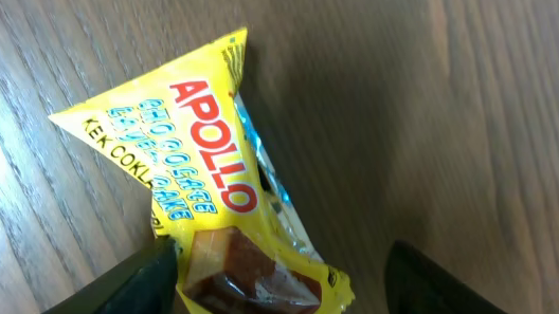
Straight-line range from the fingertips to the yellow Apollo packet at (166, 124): 1.8 inches.
